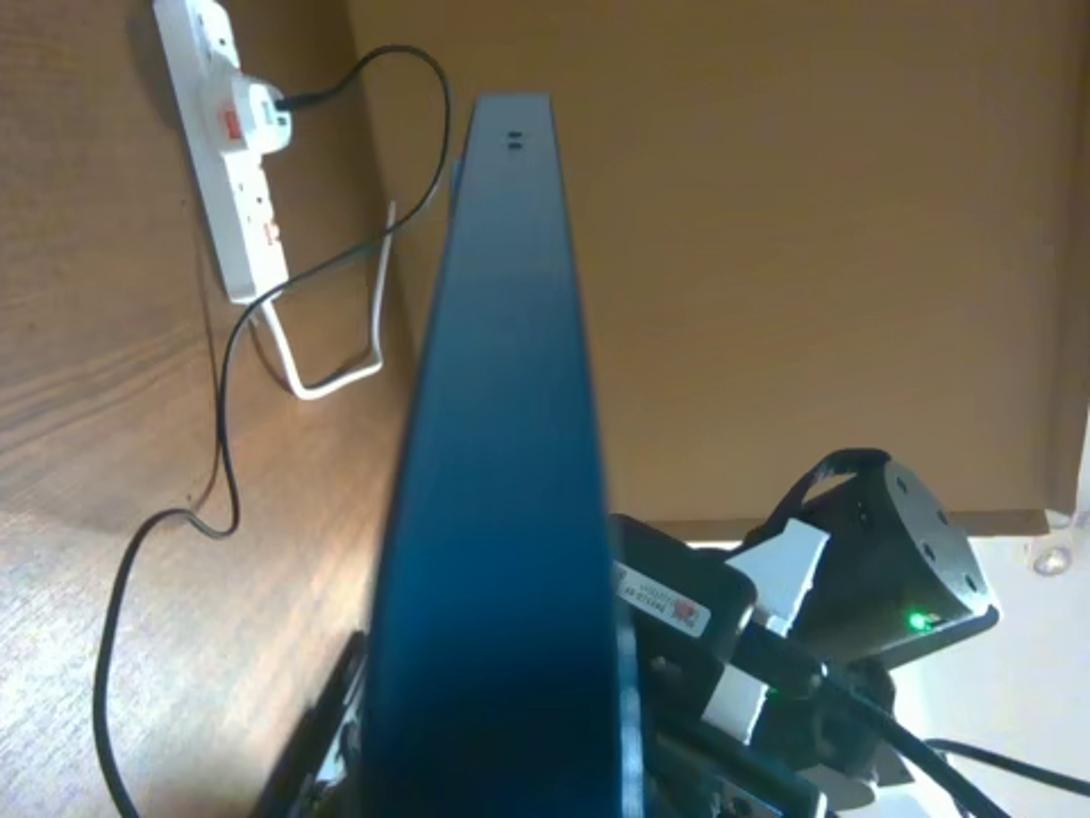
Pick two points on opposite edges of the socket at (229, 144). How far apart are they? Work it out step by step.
Physical size ≈ 6.8 cm
Endpoints: (191, 154), (288, 130)
Apparent size = sqrt((288 - 191)^2 + (154 - 130)^2) = 100 px
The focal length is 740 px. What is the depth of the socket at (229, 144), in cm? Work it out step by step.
Distance from the camera = focal length * physical size / apparent size = 740 * 6.8 / 100 = 50.3 cm
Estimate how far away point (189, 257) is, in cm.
49.9
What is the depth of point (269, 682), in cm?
54.9
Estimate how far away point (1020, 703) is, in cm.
255.2
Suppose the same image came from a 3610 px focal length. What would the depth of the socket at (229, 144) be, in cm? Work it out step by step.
Distance from the camera = focal length * physical size / apparent size = 3610 * 6.8 / 100 = 245.5 cm
